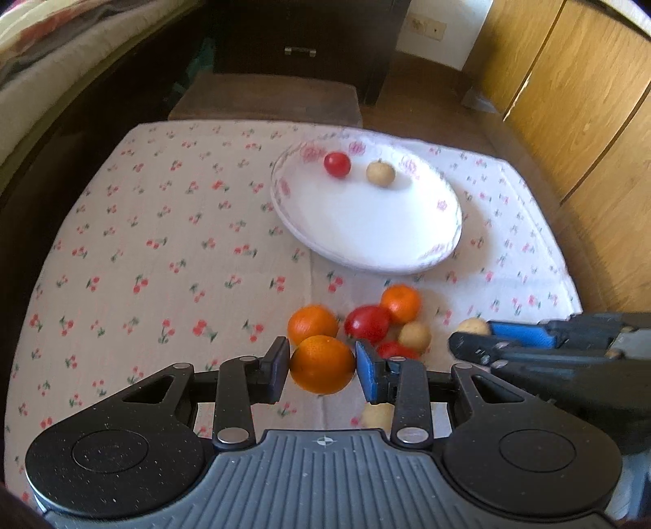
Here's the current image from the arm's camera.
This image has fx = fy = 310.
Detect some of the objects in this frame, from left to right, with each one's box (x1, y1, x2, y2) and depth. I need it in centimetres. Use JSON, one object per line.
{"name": "brown wooden chair", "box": [168, 72, 362, 127], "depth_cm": 38.5}
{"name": "wooden cabinet", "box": [215, 0, 409, 104], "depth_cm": 70.9}
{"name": "white plate", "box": [271, 131, 462, 274], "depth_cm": 29.5}
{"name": "red ball", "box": [323, 152, 351, 179], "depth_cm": 29.9}
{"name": "red ball", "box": [344, 306, 391, 344], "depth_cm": 21.3}
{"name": "beige ball", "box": [360, 403, 394, 433], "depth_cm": 18.3}
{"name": "beige ball", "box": [366, 160, 396, 188], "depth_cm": 30.3}
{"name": "red ball", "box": [377, 341, 419, 359], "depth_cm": 20.6}
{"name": "beige ball", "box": [398, 321, 432, 354], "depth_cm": 21.7}
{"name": "beige ball", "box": [456, 318, 492, 335], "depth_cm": 18.5}

